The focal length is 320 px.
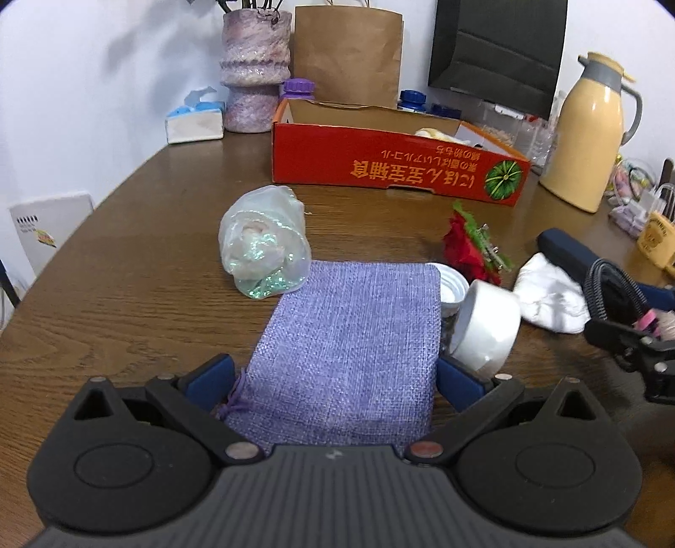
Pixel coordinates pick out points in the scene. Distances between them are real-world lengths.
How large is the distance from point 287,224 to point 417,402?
113mm

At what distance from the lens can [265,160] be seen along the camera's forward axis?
15.78 inches

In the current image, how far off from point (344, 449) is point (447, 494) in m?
0.024

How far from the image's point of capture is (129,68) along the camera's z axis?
1.535 ft

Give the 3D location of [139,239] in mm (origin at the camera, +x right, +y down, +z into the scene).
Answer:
(-174, -37, 238)

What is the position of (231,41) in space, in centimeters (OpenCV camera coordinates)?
(-17.5, -40.4, 39.6)

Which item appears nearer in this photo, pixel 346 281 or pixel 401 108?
pixel 346 281

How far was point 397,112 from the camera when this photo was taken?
48.7 centimetres

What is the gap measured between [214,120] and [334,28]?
278 mm

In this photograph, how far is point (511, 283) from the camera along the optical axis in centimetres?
23.8

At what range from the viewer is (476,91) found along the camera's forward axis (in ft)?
1.560

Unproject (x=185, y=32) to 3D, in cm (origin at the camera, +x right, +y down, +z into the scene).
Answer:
(-31.4, -52.1, 44.7)

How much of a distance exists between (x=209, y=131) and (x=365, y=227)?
37.2 centimetres

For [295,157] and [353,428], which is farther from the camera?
[295,157]

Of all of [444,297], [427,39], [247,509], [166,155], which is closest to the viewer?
[247,509]

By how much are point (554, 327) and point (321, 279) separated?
0.573ft

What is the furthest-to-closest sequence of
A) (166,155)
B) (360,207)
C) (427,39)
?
(427,39) > (166,155) > (360,207)

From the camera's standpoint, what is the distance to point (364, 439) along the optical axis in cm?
12.2

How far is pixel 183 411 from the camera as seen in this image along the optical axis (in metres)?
0.071

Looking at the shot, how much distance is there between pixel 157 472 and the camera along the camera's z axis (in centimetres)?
4.5

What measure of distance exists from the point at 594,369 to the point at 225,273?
0.283 metres

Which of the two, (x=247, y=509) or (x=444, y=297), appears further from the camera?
(x=444, y=297)

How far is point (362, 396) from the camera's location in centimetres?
13.7
